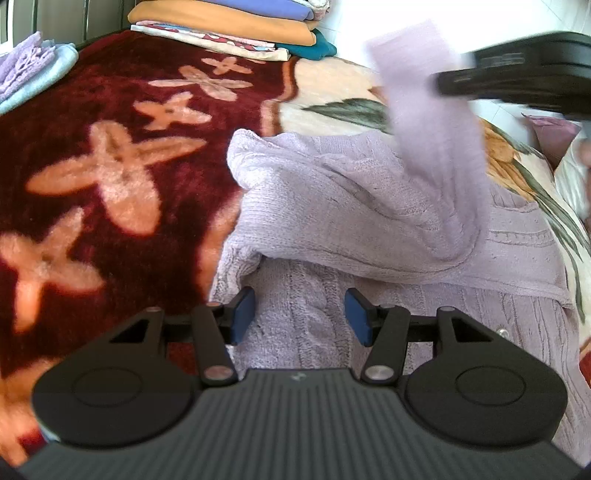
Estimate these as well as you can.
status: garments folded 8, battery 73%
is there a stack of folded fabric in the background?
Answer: yes, there's a stack of folded fabric at the back.
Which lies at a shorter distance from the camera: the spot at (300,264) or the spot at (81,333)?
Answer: the spot at (81,333)
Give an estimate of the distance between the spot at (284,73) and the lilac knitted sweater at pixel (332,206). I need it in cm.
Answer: 44.7 cm
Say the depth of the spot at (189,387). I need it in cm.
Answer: 5.1 cm
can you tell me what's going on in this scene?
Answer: a lilac knitted garment is laid out on patterned blankets, and part of it is being lifted by a dark gripper on the right. a black two-fingered gripper is in the foreground, and there's a stack of folded cloths at the back. it looks like the garment is being folded.
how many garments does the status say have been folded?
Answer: the status says 8 garments have been folded.
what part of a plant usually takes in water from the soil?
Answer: the roots
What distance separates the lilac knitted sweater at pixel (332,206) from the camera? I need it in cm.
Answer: 18.7 cm
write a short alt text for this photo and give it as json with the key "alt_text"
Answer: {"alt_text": "a gripper handling a lilac knitted garment on a bed covered with patterned blankets, with folded cloths stacked behind"}
